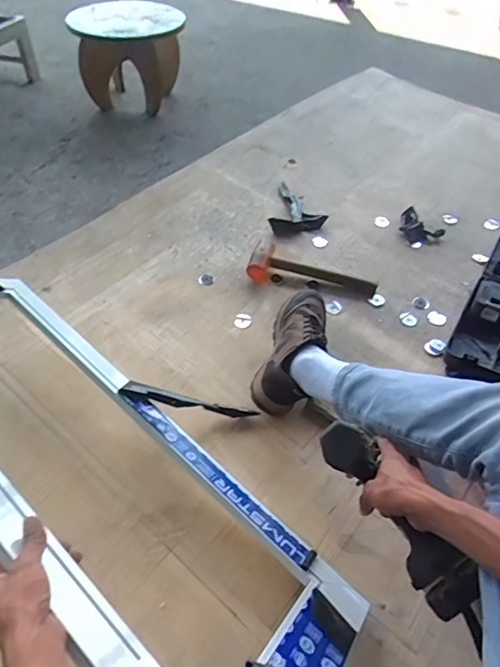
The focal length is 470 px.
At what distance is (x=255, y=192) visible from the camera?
4.128 ft

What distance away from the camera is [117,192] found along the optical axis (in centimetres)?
127.9

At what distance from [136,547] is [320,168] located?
3.599 feet

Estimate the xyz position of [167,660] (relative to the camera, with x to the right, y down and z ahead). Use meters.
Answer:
(-0.102, 0.405, 0.588)

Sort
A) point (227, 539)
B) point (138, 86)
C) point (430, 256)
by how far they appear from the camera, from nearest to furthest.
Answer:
point (227, 539) → point (430, 256) → point (138, 86)

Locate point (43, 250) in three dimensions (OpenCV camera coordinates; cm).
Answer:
(-48.3, -19.3, 109.8)

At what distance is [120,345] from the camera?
0.91m

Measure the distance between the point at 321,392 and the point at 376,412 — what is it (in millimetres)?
127

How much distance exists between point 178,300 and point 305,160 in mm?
631

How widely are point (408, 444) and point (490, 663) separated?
0.24 metres

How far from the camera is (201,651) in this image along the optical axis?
59.7 cm

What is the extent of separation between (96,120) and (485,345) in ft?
4.30

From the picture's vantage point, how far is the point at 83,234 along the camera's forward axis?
1.13 meters

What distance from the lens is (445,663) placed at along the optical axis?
0.60 metres

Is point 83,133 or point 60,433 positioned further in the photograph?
point 83,133

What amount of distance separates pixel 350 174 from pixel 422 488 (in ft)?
3.34

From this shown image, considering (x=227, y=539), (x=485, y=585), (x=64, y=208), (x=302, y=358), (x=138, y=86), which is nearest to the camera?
(x=485, y=585)

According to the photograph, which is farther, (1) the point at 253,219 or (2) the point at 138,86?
(2) the point at 138,86

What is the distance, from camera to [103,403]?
0.81 m

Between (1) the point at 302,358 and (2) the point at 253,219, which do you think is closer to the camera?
(1) the point at 302,358

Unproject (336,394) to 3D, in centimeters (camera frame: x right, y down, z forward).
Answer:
(12.8, 9.1, 70.5)

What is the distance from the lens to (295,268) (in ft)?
3.42

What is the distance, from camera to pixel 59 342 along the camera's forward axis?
794 mm
